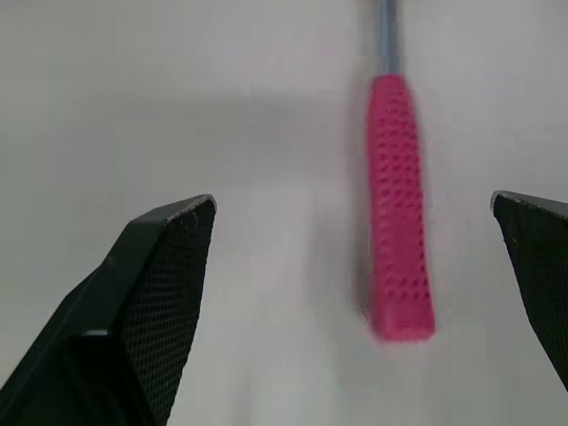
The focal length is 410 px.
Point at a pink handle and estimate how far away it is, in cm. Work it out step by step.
Location: (403, 312)
Opposite edges: (386, 75), (405, 340)
Span in the image = √((405 − 386)² + (340 − 75)²) = 266 px
Actual span ≈ 10.4 cm
Depth = focal length × actual span ÷ span in the image = 410 × 10.4 ÷ 266 = 16.0 cm
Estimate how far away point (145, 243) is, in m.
0.067
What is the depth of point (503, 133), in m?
0.181
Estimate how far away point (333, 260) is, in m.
0.157
